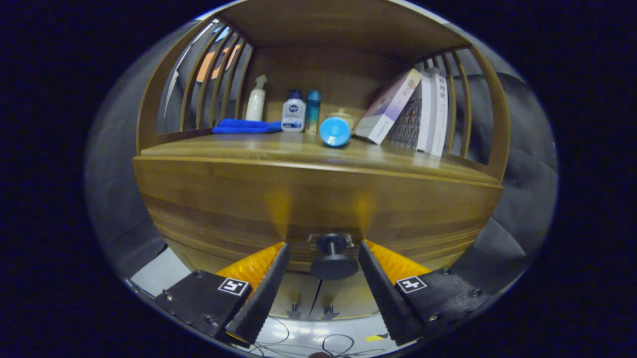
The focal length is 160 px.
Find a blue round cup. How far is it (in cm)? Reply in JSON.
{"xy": [335, 131], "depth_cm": 17.0}
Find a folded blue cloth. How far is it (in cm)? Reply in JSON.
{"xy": [243, 124], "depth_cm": 31.3}
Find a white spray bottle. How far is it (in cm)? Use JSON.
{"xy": [256, 100], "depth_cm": 36.3}
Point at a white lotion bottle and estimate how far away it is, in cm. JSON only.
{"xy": [293, 112], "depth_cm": 39.3}
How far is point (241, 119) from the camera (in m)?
0.403
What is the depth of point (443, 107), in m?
0.248
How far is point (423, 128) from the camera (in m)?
0.283
